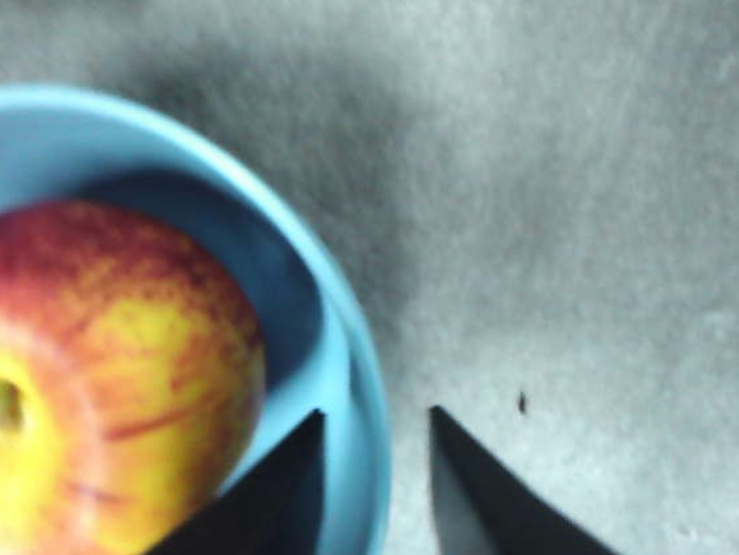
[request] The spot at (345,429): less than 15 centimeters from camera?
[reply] yes
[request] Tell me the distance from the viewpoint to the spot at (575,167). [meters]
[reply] Somewhere near 0.138 meters.
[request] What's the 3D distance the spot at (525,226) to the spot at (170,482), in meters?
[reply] They're about 0.095 meters apart.
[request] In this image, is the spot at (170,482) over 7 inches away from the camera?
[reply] no
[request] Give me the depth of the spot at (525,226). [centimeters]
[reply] I'd say 14.2 centimeters.
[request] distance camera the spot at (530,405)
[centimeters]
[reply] About 14.7 centimeters from the camera.
